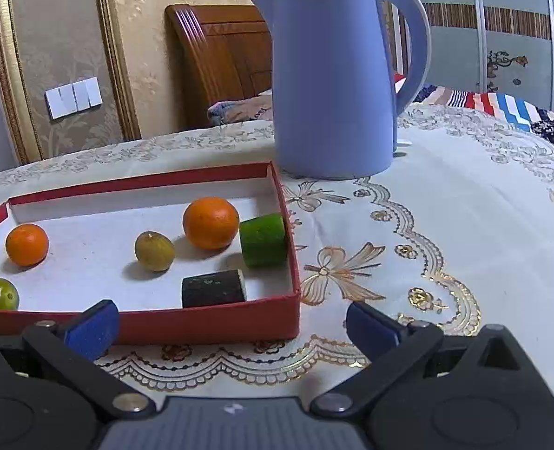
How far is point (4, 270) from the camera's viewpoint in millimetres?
253

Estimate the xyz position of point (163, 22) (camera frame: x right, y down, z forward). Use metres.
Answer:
(-0.393, -0.746, 1.059)

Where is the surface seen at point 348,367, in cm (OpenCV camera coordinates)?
(3.9, 7.4, 16.7)

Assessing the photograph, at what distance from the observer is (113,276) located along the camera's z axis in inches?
9.57

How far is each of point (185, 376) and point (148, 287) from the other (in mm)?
84

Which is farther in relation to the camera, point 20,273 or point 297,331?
point 20,273

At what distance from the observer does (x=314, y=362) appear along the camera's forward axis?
0.564 ft

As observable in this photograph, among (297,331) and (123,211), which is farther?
(123,211)

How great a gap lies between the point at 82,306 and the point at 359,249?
0.676ft

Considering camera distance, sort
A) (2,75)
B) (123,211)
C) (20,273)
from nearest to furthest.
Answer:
(20,273), (123,211), (2,75)

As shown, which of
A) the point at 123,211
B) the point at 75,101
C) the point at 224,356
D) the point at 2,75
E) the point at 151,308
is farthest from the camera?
the point at 75,101

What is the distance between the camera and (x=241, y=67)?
1273 mm

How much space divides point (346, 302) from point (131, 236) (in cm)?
19.7

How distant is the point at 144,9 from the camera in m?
0.985

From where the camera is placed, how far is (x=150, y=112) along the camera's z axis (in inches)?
44.18

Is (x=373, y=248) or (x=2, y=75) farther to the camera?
(x=2, y=75)

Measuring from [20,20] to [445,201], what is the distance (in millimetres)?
1080

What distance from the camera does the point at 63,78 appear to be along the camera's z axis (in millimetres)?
808

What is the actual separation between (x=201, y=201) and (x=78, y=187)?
0.168 m

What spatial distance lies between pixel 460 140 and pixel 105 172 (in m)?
0.543

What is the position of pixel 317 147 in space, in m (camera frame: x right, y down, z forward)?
(0.045, -0.083, 0.368)

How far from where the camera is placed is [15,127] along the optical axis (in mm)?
725

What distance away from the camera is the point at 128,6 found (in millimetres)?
932
